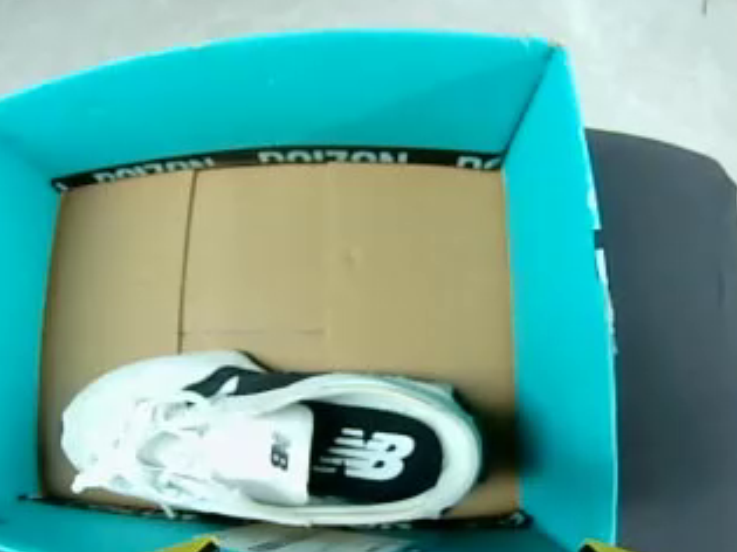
In this image, the depth of pixel (x=293, y=443) is roughly 258mm.
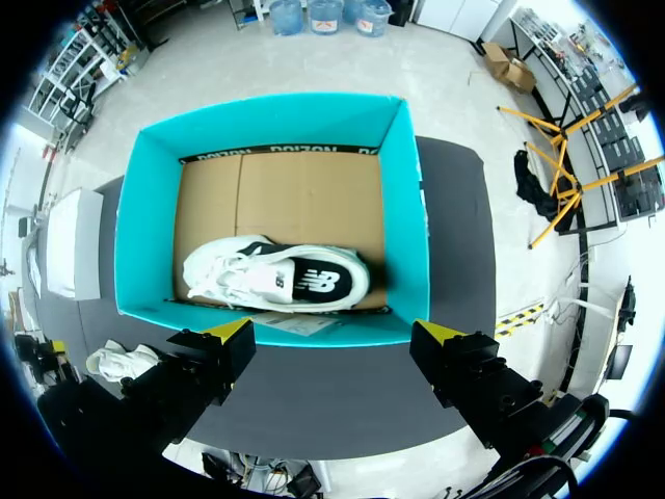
In this image, the depth of pixel (x=461, y=199) is roughly 373mm.
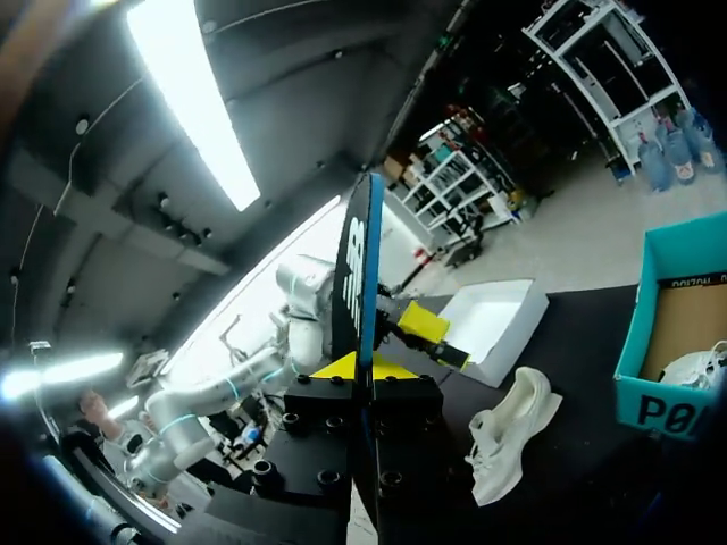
In this image, the depth of pixel (x=414, y=285) is roughly 5093mm.
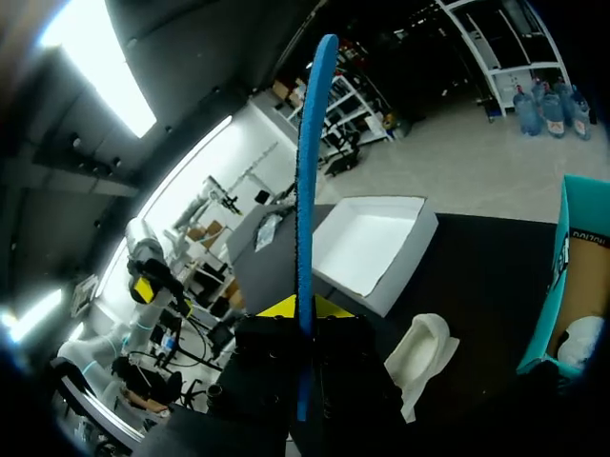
In this image, the depth of pixel (x=455, y=215) is roughly 431mm.
